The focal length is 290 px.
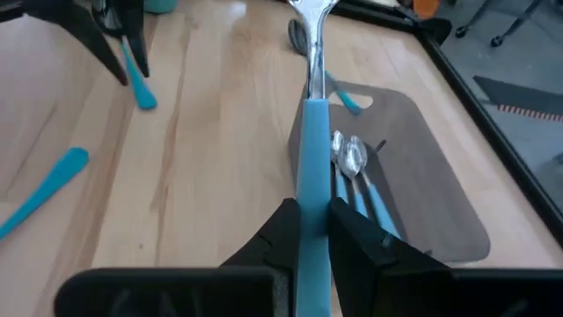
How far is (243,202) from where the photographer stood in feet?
0.920

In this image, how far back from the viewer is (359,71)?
493mm

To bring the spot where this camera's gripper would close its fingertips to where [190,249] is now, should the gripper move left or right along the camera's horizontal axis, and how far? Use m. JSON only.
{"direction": "left", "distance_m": 0.088}

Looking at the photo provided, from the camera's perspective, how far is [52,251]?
21.1 cm

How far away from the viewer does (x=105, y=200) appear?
24.4 cm

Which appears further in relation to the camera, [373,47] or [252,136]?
[373,47]

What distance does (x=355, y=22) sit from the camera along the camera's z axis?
24.04 inches

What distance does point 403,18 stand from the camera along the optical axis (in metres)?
0.665

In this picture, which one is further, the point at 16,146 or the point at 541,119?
the point at 541,119

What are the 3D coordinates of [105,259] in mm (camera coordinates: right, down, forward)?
(-137, 77, 218)

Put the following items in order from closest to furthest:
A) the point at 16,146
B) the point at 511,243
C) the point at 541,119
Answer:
the point at 16,146 → the point at 511,243 → the point at 541,119

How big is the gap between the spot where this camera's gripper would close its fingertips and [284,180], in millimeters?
201

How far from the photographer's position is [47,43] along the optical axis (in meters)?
0.333

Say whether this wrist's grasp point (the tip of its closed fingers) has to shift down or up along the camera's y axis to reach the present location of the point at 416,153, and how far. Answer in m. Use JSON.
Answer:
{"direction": "up", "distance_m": 0.025}

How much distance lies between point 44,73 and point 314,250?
0.363 metres

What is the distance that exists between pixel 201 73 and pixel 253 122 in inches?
4.08

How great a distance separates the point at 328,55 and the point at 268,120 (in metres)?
0.211

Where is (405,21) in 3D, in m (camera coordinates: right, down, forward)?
(0.278, -0.313, 0.646)

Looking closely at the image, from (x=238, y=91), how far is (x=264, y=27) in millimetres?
181

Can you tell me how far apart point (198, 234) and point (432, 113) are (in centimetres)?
42.4

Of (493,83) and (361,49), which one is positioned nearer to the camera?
(361,49)

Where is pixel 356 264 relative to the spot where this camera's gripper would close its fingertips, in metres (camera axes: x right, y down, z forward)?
(0.008, 0.008, -0.038)

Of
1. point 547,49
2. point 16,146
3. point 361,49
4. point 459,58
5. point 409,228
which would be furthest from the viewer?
point 547,49

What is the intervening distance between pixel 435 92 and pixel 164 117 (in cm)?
46.8

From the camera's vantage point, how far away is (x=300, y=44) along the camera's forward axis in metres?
0.470

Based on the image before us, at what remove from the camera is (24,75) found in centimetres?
29.8

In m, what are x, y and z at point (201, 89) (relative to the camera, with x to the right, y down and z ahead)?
(-0.103, -0.088, 0.358)
